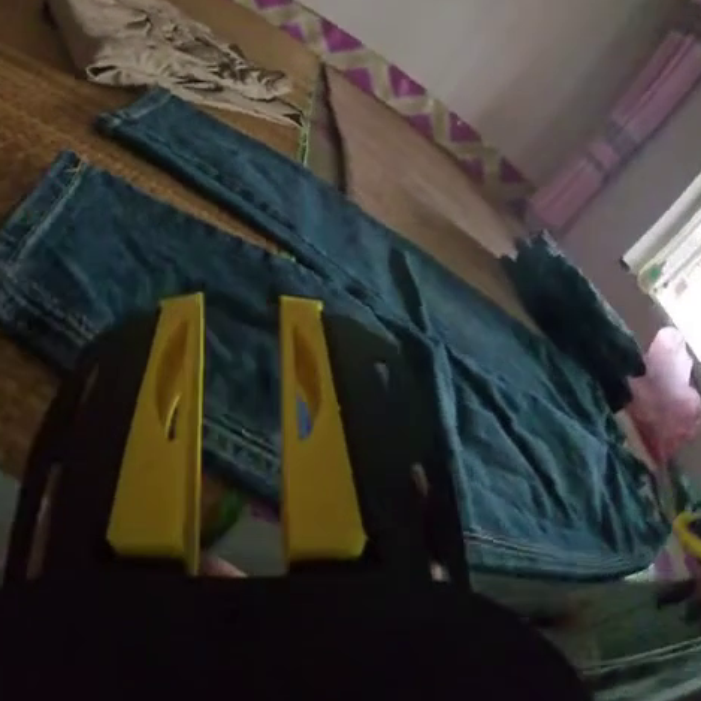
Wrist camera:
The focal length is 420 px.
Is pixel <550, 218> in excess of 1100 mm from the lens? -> yes
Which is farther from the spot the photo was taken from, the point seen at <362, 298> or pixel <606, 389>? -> pixel <606, 389>
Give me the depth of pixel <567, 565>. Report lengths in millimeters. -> 489
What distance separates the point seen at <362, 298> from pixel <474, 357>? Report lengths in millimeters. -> 203
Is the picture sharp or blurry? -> The picture is somewhat blurry and grainy.
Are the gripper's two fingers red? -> No, the two fingers are yellow.
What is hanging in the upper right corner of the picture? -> It is a pink curtain, gathered together.
